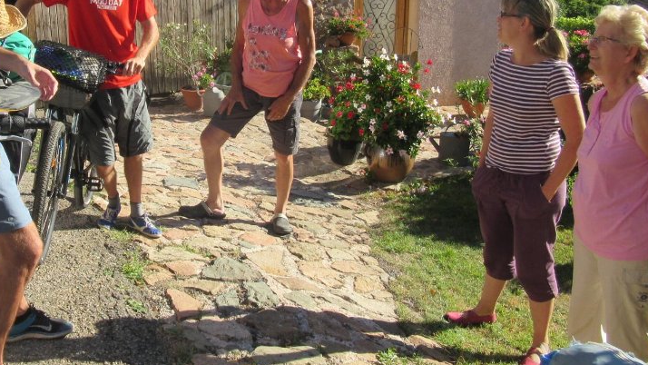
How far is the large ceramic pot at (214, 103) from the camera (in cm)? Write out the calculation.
Edge pixels: (218, 86), (205, 115)
Actual size ~ 38.0 cm
Size in pixels = sqrt((218 - 205)**2 + (115 - 86)**2) = 32 px
Focal length ~ 740 px
Distance from the camera = focal length * actual size / size in pixels = 740 * 38.0 / 32 = 878.8 cm
